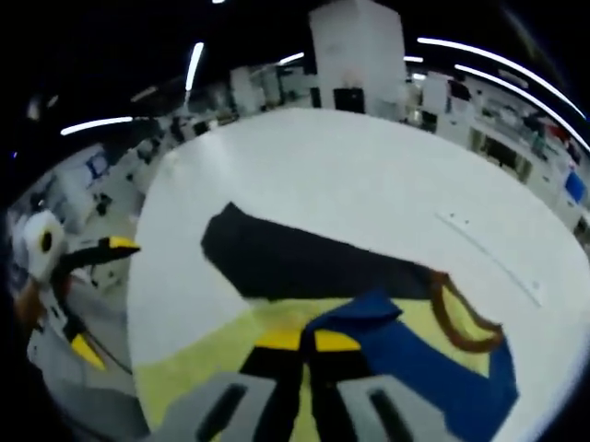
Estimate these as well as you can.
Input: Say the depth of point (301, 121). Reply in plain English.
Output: Roughly 910 mm.
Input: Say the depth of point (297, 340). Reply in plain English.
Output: Roughly 87 mm.
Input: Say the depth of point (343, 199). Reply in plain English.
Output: Roughly 353 mm.
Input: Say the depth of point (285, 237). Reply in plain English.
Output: Roughly 298 mm.
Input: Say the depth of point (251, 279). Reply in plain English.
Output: Roughly 248 mm.
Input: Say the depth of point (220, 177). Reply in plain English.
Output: Roughly 506 mm.
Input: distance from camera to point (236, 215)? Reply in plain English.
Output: Maybe 349 mm.
